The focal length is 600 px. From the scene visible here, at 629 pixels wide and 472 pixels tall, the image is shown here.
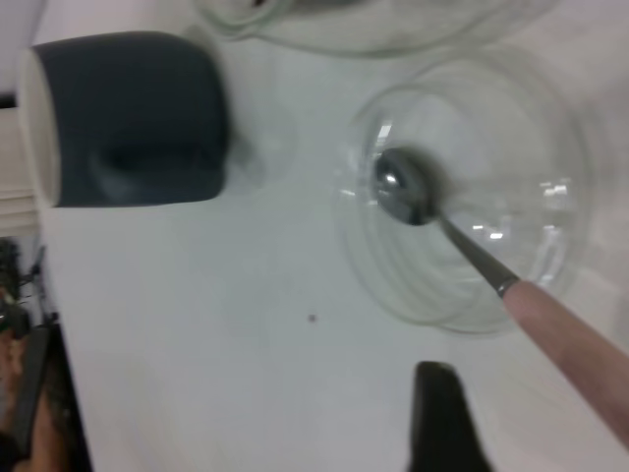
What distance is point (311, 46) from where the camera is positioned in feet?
0.839

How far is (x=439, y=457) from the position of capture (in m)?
0.090

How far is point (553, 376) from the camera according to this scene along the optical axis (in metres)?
0.183

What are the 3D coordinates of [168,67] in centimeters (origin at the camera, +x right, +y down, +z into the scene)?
(-7.2, -8.9, 30.7)

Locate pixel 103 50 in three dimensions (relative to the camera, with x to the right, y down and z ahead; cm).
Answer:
(-10.1, -9.4, 29.7)

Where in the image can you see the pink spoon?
(462, 245)

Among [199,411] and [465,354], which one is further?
[199,411]

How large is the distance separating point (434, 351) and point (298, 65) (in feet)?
0.447

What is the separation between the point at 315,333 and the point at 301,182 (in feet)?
0.244

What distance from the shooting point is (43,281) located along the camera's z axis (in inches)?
52.97

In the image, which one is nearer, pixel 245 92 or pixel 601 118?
pixel 601 118

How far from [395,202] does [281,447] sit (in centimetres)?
19.2

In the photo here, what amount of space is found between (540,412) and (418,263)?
0.065 m

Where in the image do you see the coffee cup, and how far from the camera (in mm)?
(142, 118), 291 mm

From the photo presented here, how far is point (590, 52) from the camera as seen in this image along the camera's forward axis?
157mm

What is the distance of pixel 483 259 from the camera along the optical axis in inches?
7.43

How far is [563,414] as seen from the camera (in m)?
0.183

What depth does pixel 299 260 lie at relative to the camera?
293 millimetres

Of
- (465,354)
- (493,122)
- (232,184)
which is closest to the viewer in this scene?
(493,122)
